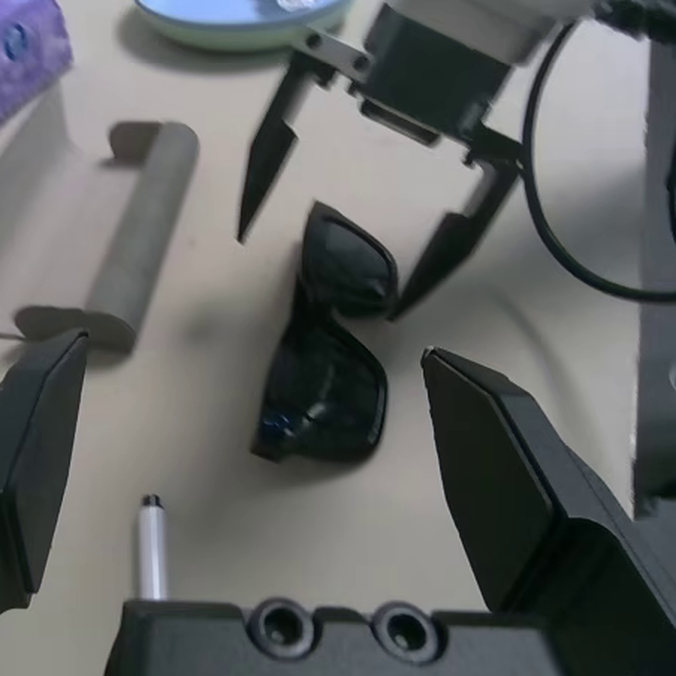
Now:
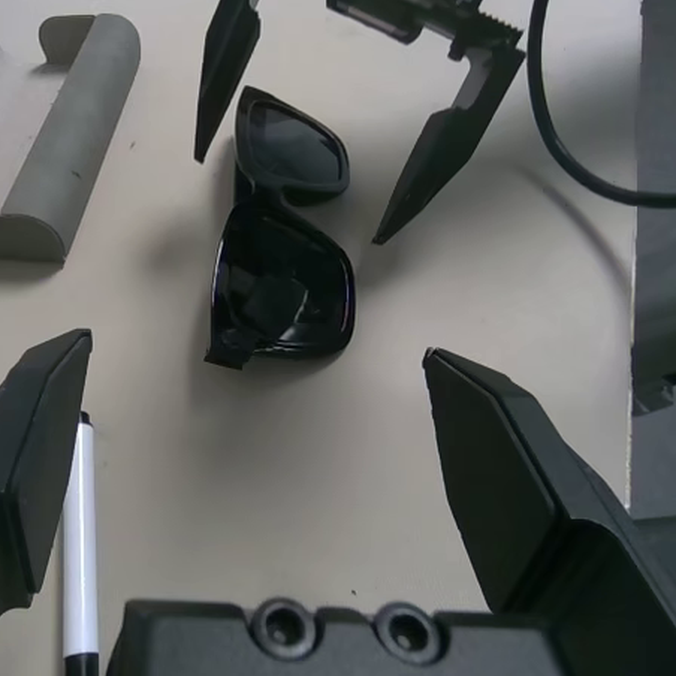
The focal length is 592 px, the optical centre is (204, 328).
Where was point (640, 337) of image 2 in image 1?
[641, 454]
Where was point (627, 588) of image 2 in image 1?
on the gripper
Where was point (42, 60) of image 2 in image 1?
[109, 155]
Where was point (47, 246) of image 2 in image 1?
[119, 337]
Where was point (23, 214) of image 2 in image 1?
[103, 312]
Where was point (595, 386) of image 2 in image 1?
hidden
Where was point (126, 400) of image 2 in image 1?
[188, 485]
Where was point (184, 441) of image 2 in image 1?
[239, 527]
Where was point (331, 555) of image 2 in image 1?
hidden
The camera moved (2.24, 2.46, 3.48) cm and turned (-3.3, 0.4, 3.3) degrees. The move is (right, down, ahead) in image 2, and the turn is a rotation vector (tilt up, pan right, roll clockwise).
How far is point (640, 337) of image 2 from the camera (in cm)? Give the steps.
Match in image 1: (641, 454)
Lens distortion: too large to triangulate
Depth by eye ≈ 20.1 cm
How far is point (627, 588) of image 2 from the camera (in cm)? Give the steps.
Match in image 1: it moves with the camera, so can't triangulate
Depth by eye ≈ 7.1 cm
